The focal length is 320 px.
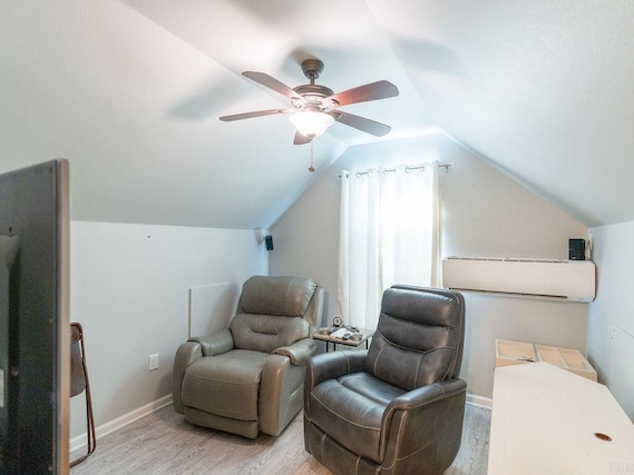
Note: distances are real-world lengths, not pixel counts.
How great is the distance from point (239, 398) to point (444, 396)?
135cm

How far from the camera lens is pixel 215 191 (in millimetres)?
2872

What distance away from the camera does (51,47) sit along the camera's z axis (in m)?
1.40

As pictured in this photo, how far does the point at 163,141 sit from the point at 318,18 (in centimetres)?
127

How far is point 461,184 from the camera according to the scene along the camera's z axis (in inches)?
114

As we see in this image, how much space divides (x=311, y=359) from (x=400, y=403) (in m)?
0.72

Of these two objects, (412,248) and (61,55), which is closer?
(61,55)

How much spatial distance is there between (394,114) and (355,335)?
1914mm

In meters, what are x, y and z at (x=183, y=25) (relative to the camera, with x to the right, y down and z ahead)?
(-0.63, -1.00, 1.53)

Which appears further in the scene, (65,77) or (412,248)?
(412,248)

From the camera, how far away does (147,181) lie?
235 cm

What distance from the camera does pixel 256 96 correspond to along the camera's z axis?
2.17 m

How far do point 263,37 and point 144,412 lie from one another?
113 inches

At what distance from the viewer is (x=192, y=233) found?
3124 mm

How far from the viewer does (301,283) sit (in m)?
3.14

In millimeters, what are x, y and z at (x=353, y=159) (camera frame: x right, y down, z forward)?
(394, -830, 3428)

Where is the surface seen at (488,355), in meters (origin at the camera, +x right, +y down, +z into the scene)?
(1.48, 1.02, 2.75)

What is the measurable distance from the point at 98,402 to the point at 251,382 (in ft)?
3.77

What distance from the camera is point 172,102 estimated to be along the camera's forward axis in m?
1.91

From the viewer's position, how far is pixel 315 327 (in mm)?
3186

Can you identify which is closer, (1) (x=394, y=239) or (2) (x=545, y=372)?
(2) (x=545, y=372)

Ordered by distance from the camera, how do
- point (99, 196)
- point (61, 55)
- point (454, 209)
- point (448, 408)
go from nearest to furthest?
point (61, 55)
point (448, 408)
point (99, 196)
point (454, 209)

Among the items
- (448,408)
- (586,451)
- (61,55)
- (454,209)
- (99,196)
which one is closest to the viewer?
(586,451)
